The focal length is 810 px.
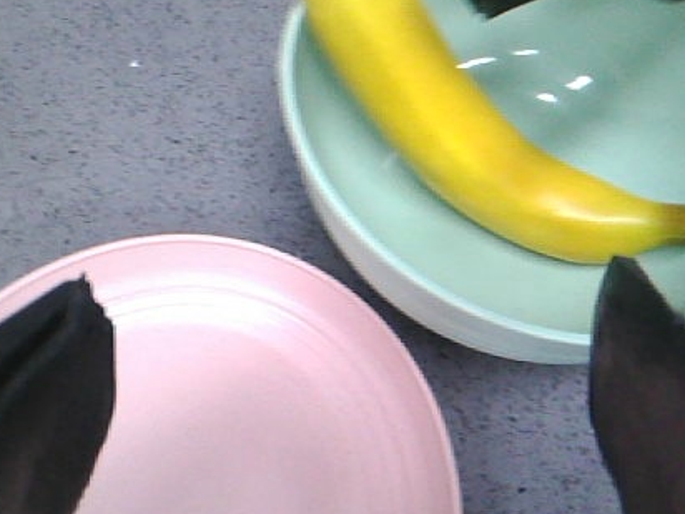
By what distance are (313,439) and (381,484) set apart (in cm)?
3.1

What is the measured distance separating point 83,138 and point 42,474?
11.76 inches

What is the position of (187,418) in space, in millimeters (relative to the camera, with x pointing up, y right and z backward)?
(-59, -57, -315)

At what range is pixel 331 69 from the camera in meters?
0.316

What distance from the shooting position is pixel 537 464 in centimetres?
32.0

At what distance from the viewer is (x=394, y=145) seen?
314 millimetres

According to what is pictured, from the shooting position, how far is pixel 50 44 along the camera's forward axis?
1.293 feet

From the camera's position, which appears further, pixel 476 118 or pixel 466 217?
pixel 466 217

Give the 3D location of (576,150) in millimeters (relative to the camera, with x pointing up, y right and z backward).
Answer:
(48, 105, -360)

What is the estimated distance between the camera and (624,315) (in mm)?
107

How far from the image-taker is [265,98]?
387 mm

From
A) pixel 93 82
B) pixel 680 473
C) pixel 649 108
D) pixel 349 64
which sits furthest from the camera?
pixel 93 82

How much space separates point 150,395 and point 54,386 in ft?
0.751

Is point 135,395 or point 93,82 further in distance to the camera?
point 93,82

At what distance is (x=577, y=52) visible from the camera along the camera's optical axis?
1.200ft

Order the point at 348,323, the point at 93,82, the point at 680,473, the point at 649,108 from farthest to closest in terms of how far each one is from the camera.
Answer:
the point at 93,82 > the point at 649,108 > the point at 348,323 > the point at 680,473

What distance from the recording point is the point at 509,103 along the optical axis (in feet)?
1.239

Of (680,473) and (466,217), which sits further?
(466,217)

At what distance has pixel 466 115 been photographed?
0.303 m

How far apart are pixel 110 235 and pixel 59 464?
0.859 feet

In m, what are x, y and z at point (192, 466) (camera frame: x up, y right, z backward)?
(-0.074, -0.054, -0.307)

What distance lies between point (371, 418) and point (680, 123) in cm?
17.5

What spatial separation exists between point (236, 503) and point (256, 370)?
0.047m
